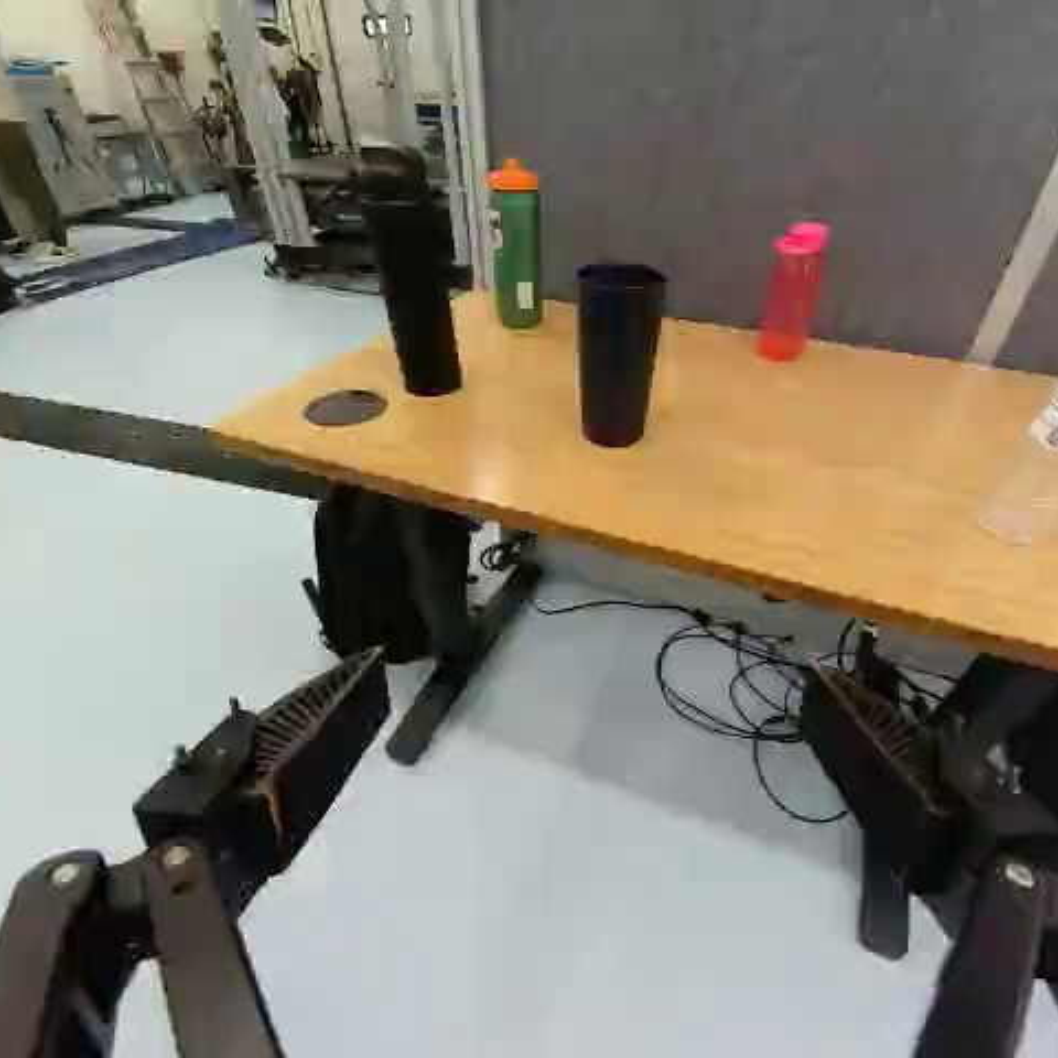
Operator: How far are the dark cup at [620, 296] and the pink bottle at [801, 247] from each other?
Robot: roughly 0.358 meters
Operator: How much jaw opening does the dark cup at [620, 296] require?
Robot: roughly 0.071 meters
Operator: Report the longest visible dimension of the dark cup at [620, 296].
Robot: roughly 0.176 meters
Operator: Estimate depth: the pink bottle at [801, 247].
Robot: roughly 0.673 meters
